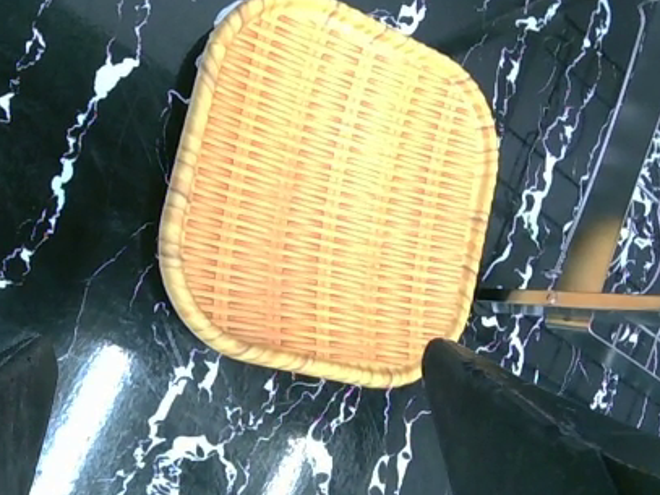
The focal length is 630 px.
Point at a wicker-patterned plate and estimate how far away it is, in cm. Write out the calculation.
Location: (323, 228)
Opposite edges: (291, 369), (371, 20)
Size in the image = √((371 - 291)² + (369 - 20)²) = 358 px
Real size ≈ 19.7 cm
Depth = focal length × real size / size in the image = 630 × 19.7 / 358 = 34.7 cm
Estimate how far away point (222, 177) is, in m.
0.322
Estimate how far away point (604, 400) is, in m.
0.475
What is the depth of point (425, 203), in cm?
37.9
